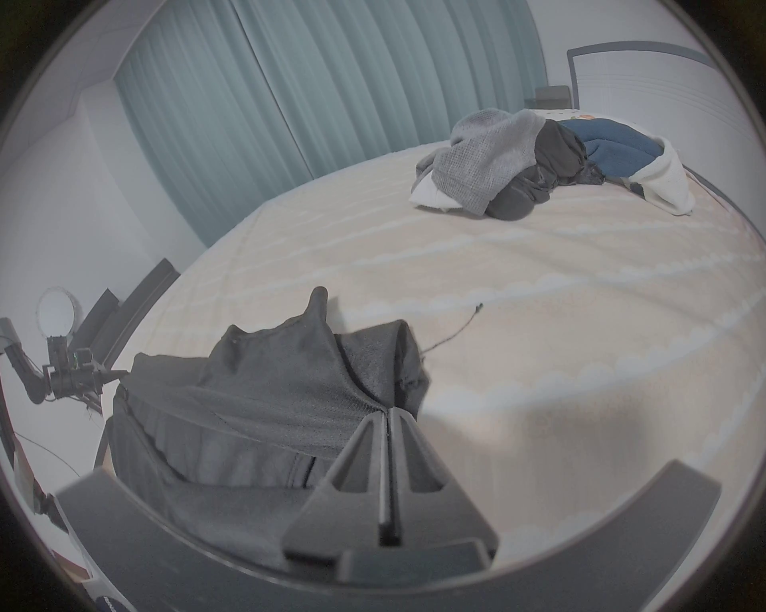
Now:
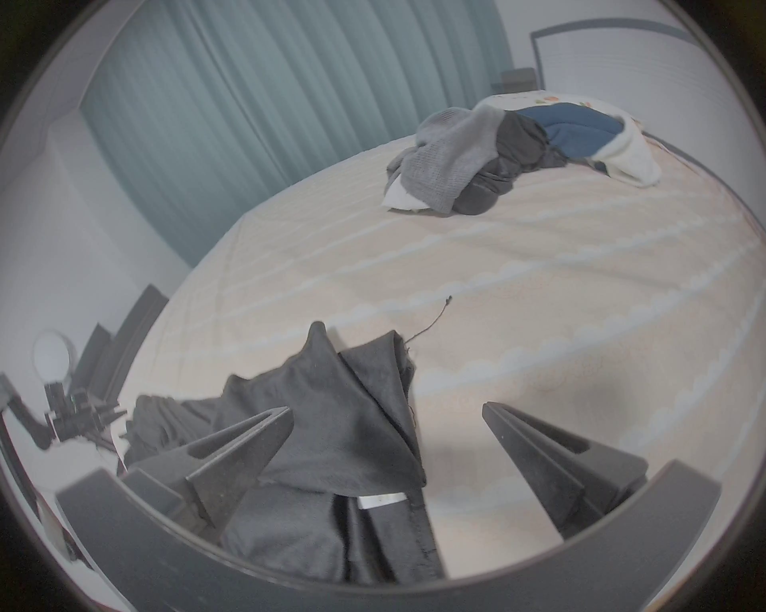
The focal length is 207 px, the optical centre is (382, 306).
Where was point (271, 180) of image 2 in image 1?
[297, 172]
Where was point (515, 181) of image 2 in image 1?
[552, 192]
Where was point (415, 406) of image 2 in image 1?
[427, 428]
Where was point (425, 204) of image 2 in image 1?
[457, 203]
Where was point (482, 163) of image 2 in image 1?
[521, 167]
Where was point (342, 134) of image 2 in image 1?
[373, 133]
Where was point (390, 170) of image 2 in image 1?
[420, 168]
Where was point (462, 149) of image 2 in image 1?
[502, 149]
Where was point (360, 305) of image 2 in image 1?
[374, 301]
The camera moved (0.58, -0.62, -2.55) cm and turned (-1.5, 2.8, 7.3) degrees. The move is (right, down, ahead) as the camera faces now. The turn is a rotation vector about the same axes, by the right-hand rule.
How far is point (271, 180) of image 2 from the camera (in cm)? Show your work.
In image 1: (297, 172)
Lens distortion: too large to triangulate
Depth ≈ 125.8 cm
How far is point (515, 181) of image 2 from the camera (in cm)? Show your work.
In image 1: (552, 192)
Lens distortion: too large to triangulate
Depth ≈ 25.8 cm
